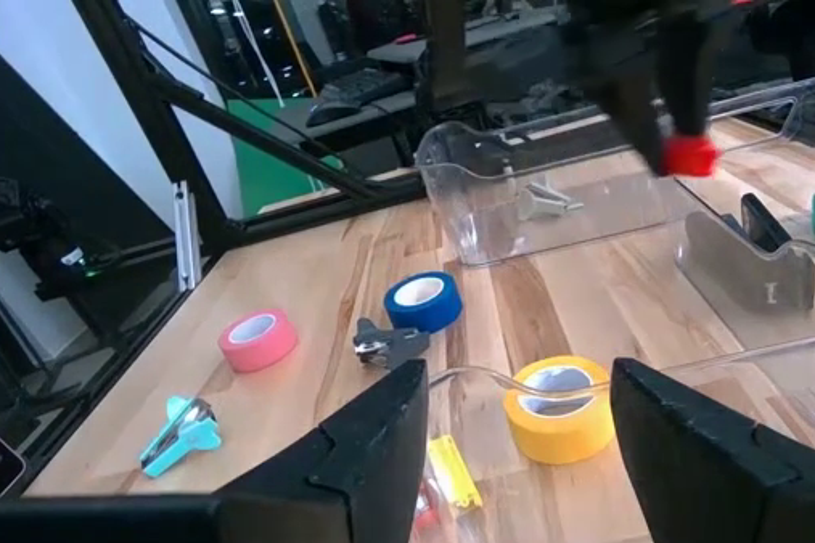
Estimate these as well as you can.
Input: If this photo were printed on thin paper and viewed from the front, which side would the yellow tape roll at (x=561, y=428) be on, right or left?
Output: Right
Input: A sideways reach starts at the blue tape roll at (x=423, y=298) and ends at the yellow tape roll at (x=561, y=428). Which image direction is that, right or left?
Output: Right
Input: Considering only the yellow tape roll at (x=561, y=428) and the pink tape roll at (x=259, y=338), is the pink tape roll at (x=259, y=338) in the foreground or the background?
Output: The background
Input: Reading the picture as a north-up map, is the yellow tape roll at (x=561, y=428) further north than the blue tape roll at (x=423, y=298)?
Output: No
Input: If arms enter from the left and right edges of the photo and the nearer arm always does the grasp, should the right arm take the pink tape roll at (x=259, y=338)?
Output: No
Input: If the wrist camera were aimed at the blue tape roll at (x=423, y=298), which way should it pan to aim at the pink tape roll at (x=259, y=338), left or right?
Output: Left
